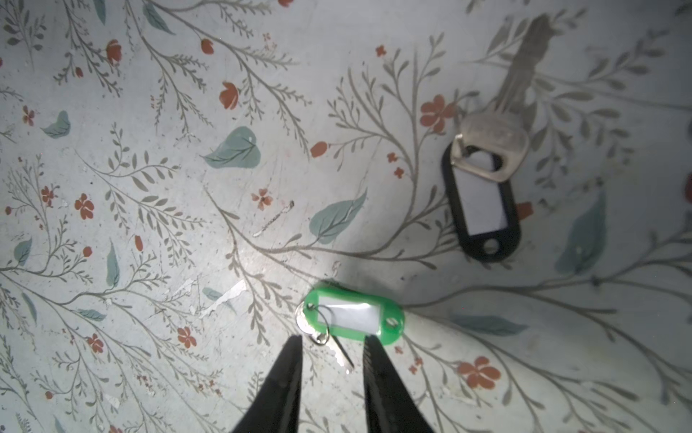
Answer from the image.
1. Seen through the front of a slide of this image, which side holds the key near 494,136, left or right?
right
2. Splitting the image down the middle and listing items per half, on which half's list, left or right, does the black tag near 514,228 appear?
right
